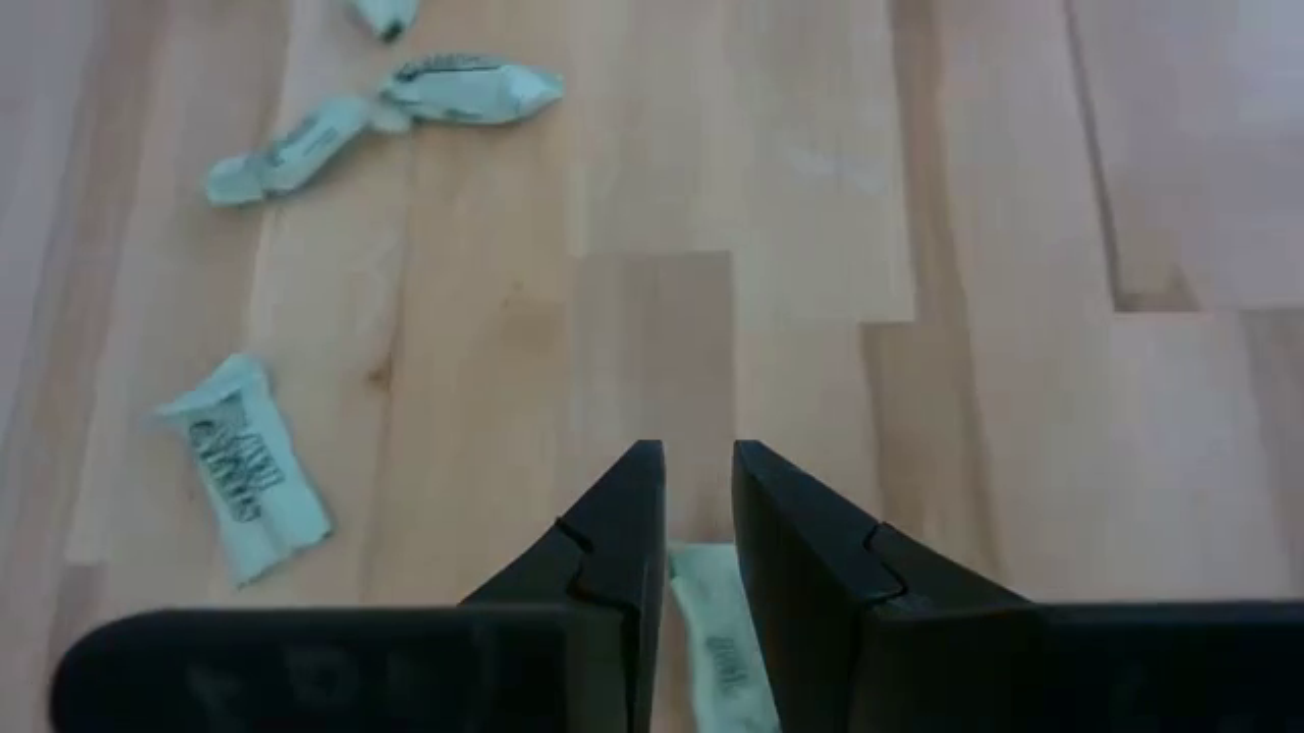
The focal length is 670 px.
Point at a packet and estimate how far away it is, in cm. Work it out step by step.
Position in the image: (225, 416)
Opposite edges: (206, 485), (291, 446)
Apparent size = √((291 − 206)² + (485 − 446)²) = 94 px
Physical size ≈ 2.4 cm
Distance from the camera = focal length × physical size / apparent size = 670 × 2.4 / 94 = 17.1 cm
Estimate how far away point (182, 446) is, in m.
0.17
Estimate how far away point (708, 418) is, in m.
0.16
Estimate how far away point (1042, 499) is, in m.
0.14
